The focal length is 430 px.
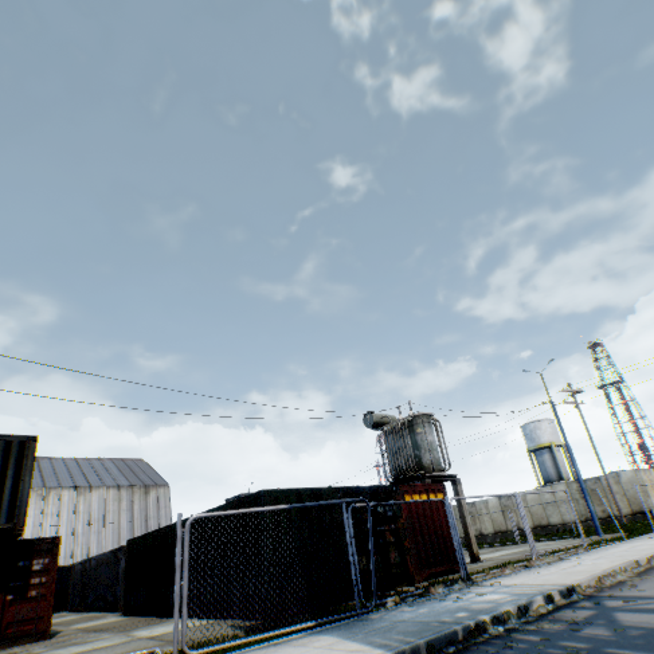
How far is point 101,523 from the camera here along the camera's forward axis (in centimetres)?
4503

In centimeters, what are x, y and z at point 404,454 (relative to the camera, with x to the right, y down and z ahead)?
(353, 599, 1901)

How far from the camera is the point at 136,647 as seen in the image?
867 centimetres

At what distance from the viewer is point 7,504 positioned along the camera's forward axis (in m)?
12.7

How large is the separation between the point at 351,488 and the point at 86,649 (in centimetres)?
764

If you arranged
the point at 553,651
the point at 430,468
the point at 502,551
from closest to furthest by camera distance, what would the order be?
the point at 553,651, the point at 430,468, the point at 502,551

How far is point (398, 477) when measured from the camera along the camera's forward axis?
19.2 m

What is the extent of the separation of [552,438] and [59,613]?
170 feet

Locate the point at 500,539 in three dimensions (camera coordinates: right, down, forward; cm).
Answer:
(1384, 1730, 3299)

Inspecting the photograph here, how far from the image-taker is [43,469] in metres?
50.2

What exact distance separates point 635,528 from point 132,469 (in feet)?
180

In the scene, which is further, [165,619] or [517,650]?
[165,619]

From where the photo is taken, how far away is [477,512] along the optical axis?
124 ft

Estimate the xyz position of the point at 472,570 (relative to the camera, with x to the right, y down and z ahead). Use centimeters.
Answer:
(516, 879, 1460)

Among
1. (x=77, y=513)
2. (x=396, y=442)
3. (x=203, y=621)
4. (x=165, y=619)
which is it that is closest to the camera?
(x=203, y=621)

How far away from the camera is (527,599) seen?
7478mm

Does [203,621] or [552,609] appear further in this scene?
[203,621]

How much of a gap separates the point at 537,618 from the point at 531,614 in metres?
0.30

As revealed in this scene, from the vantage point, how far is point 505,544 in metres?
29.4

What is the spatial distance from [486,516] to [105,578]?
3030 centimetres

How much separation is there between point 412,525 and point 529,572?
369 cm

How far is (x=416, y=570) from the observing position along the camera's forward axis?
13.0 m

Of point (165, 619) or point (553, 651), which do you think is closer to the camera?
point (553, 651)
